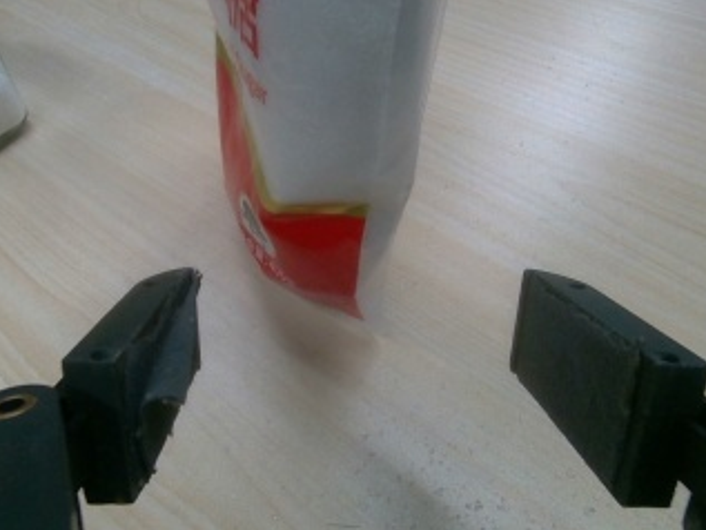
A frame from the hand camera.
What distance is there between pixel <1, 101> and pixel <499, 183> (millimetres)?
Roughly 228 millimetres in a straight line.
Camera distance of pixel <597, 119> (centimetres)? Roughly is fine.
I'd estimate 25 centimetres.
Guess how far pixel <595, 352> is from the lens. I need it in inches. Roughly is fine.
Maybe 3 inches.
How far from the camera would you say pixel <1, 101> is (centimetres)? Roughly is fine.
Estimated at 21 centimetres.
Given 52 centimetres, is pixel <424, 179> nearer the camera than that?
Yes.
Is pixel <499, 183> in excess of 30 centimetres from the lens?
No.
